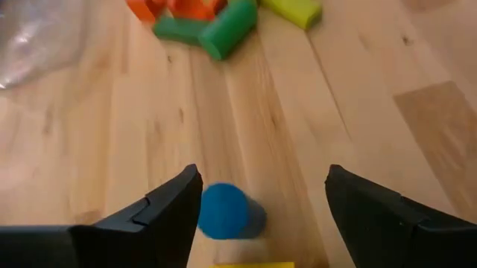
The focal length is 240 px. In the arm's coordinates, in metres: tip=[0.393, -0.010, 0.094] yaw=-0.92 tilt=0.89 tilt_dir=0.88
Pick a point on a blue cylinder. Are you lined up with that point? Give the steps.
Blue cylinder: at (232, 217)
Going straight down, the gripper lands at: (285, 214)
Gap right in the picture ~ -0.023 m
Gap up in the picture ~ -0.011 m
Picture right, in the arm's axes = (cos(yaw), sin(yaw)) = (cos(-0.92), sin(-0.92)) = (0.606, -0.796)
Picture up, in the arm's axes = (-sin(yaw), cos(yaw)) = (0.796, 0.606)
Move = gap right * picture right + gap up * picture up = -0.023 * (0.606, -0.796) + (-0.011) * (0.796, 0.606) = (-0.023, 0.012) m
Target = tip + move = (0.393, -0.010) + (-0.023, 0.012) = (0.370, 0.002) m
Distance to move = sqrt((-0.023)**2 + 0.012**2) = 0.026 m
Lined up (within 0.02 m)? 0.026 >= 0.02, so no
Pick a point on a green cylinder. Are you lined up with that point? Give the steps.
Green cylinder: at (222, 34)
Going straight down, the gripper lands at: (285, 214)
Gap right in the picture ~ -0.040 m
Gap up in the picture ~ 0.161 m
Picture right, in the arm's axes = (cos(yaw), sin(yaw)) = (cos(-0.92), sin(-0.92)) = (0.606, -0.796)
Picture up, in the arm's axes = (-sin(yaw), cos(yaw)) = (0.796, 0.606)
Move = gap right * picture right + gap up * picture up = -0.040 * (0.606, -0.796) + 0.161 * (0.796, 0.606) = (0.104, 0.129) m
Target = tip + move = (0.393, -0.010) + (0.104, 0.129) = (0.497, 0.119) m
Distance to move = sqrt(0.104**2 + 0.129**2) = 0.166 m
Lined up (within 0.02 m)? 0.166 >= 0.02, so no
